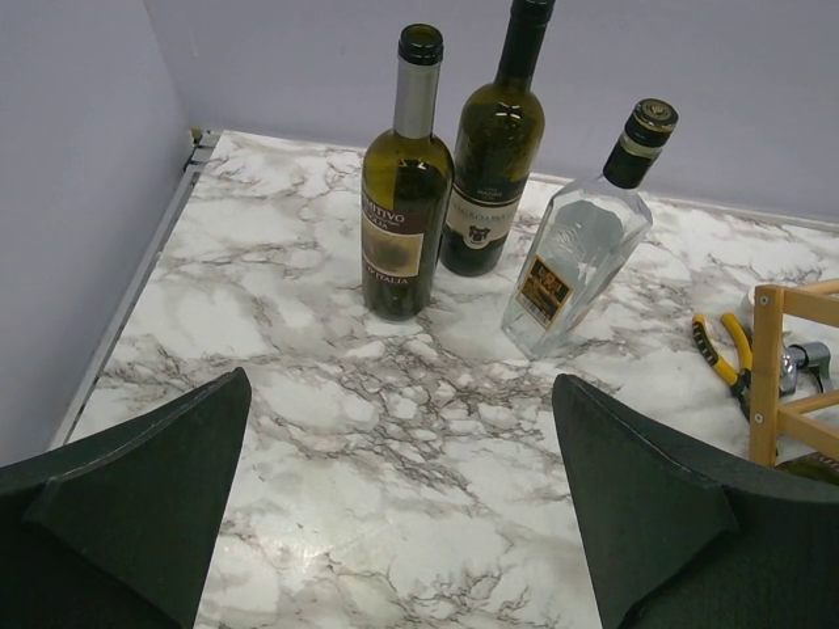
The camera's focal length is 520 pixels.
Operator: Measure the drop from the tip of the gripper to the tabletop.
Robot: approximately 334 millimetres
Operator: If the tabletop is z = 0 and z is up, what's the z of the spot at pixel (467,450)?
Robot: approximately 0 millimetres
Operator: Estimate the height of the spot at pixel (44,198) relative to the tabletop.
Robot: approximately 117 millimetres
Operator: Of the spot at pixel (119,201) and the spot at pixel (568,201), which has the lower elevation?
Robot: the spot at pixel (119,201)
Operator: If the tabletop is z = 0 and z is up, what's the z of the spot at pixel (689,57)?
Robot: approximately 180 millimetres
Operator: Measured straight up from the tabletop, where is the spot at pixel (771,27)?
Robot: approximately 221 millimetres
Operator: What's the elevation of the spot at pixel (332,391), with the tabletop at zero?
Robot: approximately 0 millimetres
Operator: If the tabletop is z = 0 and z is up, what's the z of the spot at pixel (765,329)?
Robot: approximately 143 millimetres
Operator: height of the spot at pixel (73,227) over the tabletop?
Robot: approximately 73 millimetres
